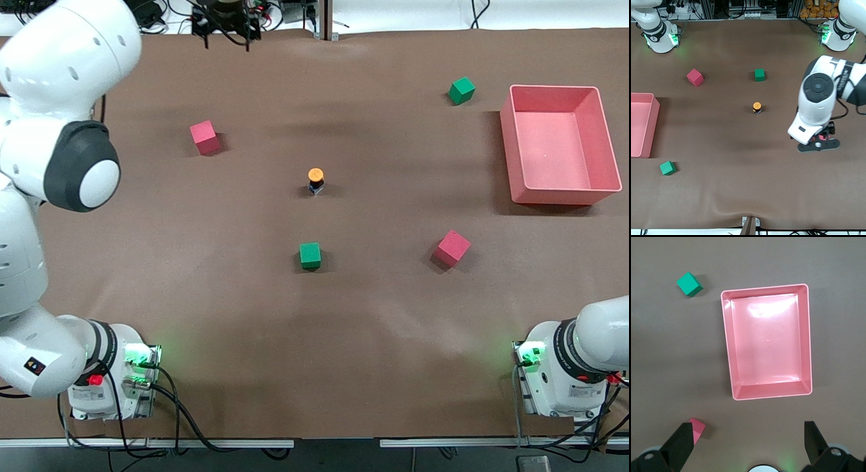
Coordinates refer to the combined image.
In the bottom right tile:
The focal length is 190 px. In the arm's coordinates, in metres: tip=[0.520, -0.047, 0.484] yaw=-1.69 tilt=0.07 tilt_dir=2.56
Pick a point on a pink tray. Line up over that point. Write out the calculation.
Pink tray: at (765, 288)
Going straight down, the gripper lands at: (761, 348)
Gap right in the picture ≈ 0.017 m
Gap up in the picture ≈ 0.178 m
Picture right, in the arm's axes = (cos(yaw), sin(yaw)) = (cos(-1.69), sin(-1.69)) = (-0.119, -0.993)
Picture up, in the arm's axes = (-sin(yaw), cos(yaw)) = (0.993, -0.119)
Move = gap right × picture right + gap up × picture up = 0.017 × (-0.119, -0.993) + 0.178 × (0.993, -0.119) = (0.175, -0.038) m
New position = tip + move = (0.520, -0.047) + (0.175, -0.038) = (0.695, -0.085) m
Distance to move = √(0.175² + (-0.038)²) = 0.179 m
Lined up before moving (within 0.02 m)? 0.179 ≥ 0.02, so no
